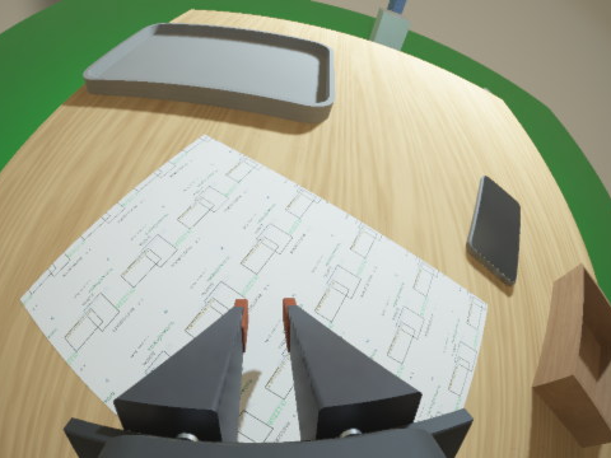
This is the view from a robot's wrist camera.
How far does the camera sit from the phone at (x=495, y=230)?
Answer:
Roughly 26.1 cm.
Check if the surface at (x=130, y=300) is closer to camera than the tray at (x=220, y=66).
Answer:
Yes.
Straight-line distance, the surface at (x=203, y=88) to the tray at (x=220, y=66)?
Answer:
~9.6 cm
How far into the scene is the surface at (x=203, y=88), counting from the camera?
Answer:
Maybe 26.0 cm.
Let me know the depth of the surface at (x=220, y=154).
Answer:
Close to 23.9 cm.
